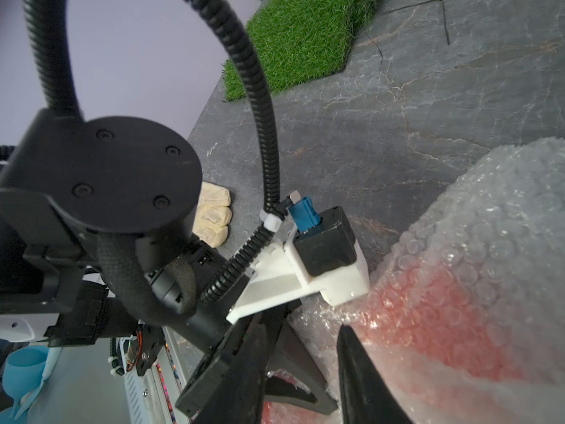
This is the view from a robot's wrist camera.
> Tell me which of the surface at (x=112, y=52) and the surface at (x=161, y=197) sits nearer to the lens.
The surface at (x=161, y=197)
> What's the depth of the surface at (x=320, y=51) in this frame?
Approximately 364mm
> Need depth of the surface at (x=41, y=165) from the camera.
Approximately 92mm
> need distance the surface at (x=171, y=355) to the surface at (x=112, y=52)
Approximately 596mm
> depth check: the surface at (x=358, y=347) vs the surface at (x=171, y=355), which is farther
The surface at (x=171, y=355)
